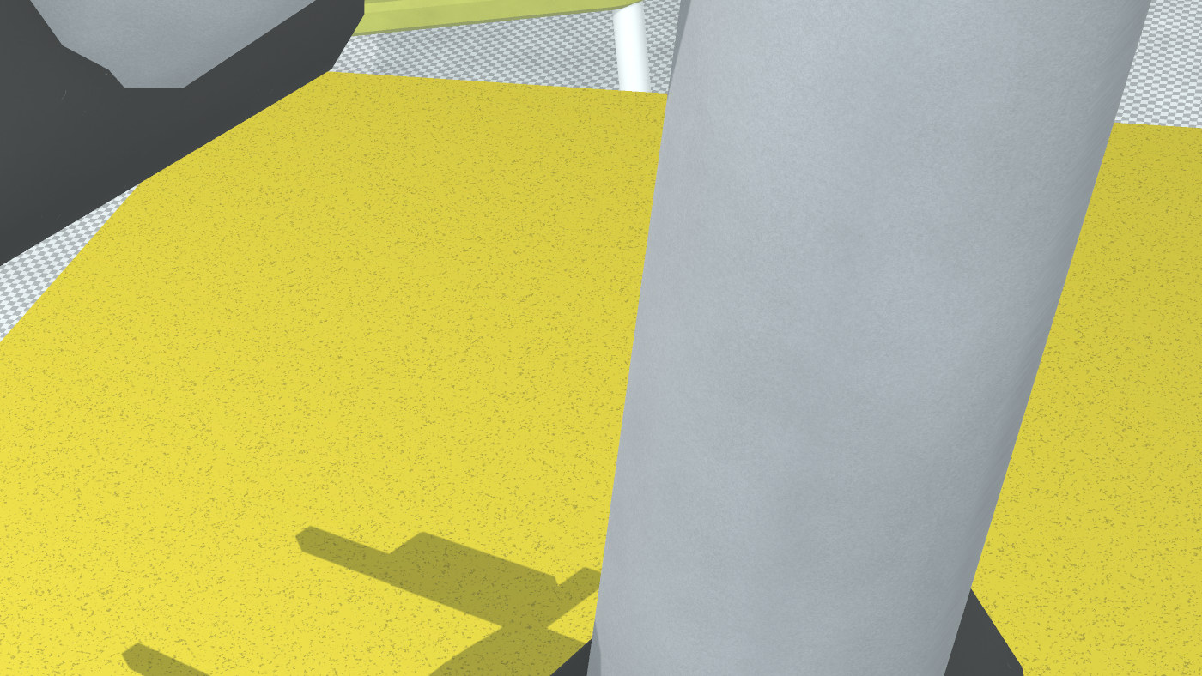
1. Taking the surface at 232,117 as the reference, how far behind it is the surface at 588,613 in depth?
33.0cm
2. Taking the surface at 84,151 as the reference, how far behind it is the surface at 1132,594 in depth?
35.6cm
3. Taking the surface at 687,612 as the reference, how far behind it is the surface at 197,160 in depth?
68.3cm
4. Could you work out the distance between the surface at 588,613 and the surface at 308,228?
31.2cm
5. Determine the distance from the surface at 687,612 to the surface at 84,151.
14.8cm
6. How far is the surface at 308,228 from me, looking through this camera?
106.1cm
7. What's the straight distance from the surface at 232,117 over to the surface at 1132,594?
43.2cm
